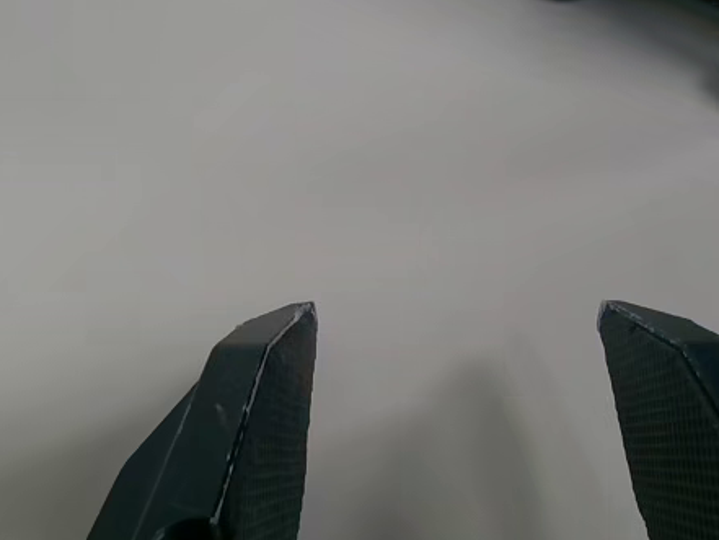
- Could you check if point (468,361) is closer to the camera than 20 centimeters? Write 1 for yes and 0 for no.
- 1
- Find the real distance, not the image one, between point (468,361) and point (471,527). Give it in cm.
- 3.2 centimeters
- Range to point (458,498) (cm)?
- 10.4 centimeters
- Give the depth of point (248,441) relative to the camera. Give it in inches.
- 2.7 inches
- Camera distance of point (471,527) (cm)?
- 10.0 centimeters
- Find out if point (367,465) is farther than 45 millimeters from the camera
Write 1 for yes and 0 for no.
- 1
